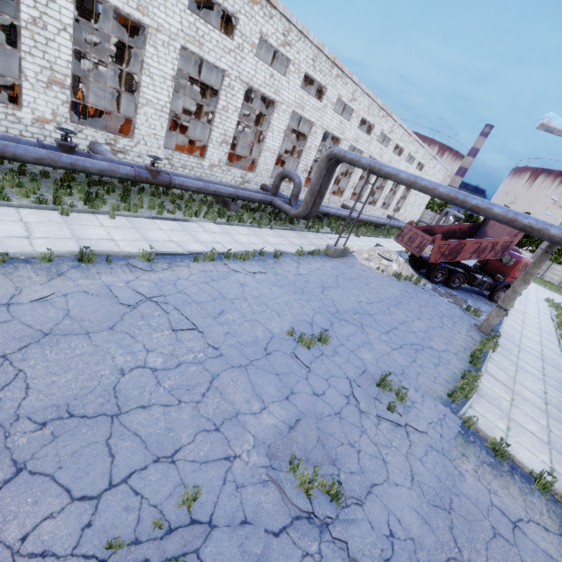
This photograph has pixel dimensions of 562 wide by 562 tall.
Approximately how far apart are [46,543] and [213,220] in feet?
39.5

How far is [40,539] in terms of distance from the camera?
9.61ft

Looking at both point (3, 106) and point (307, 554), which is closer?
point (307, 554)

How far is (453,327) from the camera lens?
13.1 metres

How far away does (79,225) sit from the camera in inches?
349

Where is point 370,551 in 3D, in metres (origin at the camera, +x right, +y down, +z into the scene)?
(1.23, 3.72, 3.87)

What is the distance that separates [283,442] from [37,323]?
4.95 metres

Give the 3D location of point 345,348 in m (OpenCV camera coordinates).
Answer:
(1.89, 1.97, 8.23)

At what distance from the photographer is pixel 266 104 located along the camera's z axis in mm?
39250

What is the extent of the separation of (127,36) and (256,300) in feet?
103

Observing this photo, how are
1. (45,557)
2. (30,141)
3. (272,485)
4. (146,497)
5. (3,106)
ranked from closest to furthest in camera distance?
(45,557)
(146,497)
(272,485)
(30,141)
(3,106)

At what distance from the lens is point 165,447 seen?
414 cm

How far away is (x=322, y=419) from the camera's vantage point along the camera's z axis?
5.64m

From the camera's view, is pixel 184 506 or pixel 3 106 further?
pixel 3 106

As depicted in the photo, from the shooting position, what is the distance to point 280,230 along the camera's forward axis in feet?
55.9

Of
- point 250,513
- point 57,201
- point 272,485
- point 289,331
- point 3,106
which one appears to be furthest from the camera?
point 3,106

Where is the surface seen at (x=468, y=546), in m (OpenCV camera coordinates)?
(2.98, 4.23, 4.47)

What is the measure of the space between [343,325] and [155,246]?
22.5 ft

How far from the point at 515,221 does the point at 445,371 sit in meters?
6.33

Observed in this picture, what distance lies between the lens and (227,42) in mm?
15797

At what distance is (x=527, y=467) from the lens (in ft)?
21.0

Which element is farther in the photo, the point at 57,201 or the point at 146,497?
the point at 57,201

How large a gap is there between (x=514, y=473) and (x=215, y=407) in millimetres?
6783
